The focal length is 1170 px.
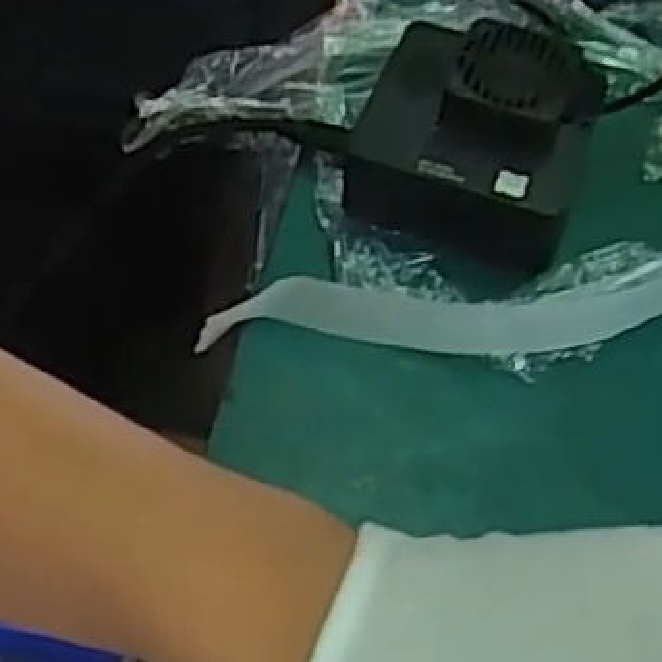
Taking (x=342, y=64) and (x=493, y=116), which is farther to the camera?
(x=342, y=64)

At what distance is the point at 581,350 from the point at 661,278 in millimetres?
34

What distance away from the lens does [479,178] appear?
402 mm

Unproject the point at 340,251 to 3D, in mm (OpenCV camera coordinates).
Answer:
(3, -28, 417)

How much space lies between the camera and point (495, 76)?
1.369 ft

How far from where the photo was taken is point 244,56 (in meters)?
0.47

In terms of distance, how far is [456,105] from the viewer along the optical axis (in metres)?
0.41

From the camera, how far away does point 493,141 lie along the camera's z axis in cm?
40.3

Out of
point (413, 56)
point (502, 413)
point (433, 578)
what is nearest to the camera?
point (433, 578)

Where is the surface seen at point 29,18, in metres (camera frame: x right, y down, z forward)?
(-0.241, -0.250, 0.947)

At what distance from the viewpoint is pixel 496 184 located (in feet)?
1.32

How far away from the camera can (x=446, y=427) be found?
0.39 meters

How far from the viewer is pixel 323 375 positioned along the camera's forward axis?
0.40m

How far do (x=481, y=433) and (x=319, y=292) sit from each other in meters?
0.07

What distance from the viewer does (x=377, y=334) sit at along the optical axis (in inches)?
15.39

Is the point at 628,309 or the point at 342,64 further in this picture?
the point at 342,64

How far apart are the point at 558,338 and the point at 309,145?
12.0 centimetres

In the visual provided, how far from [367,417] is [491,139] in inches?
4.04

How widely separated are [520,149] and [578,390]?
83 mm

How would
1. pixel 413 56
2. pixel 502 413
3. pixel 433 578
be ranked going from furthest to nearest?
pixel 413 56 > pixel 502 413 > pixel 433 578

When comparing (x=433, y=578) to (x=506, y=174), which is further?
(x=506, y=174)

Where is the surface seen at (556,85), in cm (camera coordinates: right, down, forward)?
(7.7, -8.3, 41.1)
